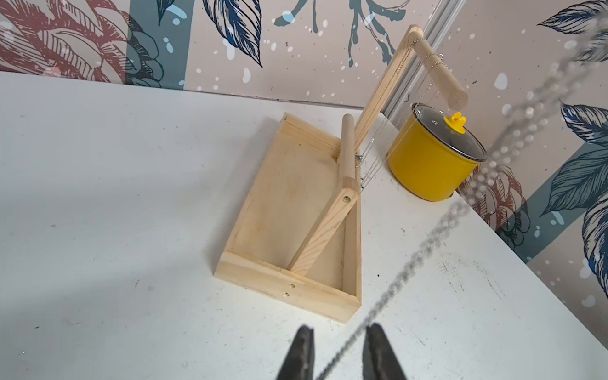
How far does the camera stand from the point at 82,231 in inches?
12.32

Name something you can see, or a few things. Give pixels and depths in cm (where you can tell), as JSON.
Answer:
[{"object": "necklace", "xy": [416, 256]}, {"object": "round crossbar", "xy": [441, 71], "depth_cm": 28.0}, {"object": "jewelry display stand", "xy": [294, 197], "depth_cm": 45.7}]

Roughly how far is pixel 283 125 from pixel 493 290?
43.1 centimetres

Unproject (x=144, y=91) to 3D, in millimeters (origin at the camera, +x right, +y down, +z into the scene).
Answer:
(-237, -143, 488)

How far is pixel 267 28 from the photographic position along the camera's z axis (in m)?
0.57

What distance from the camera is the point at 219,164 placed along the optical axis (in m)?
0.45

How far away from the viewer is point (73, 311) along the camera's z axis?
0.884ft

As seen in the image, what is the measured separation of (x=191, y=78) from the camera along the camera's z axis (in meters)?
0.56

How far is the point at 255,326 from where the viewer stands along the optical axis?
31.3cm

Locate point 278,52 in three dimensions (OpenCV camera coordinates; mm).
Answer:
(-49, -262, 615)

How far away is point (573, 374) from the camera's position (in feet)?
1.43

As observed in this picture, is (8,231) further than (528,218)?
No

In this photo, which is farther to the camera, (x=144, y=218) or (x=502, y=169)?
(x=502, y=169)

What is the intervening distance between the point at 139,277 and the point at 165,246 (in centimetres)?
3.7

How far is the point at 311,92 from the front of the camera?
0.73 meters

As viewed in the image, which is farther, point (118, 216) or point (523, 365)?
point (523, 365)

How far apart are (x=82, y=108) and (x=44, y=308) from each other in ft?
0.82

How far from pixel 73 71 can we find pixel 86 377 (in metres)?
0.41
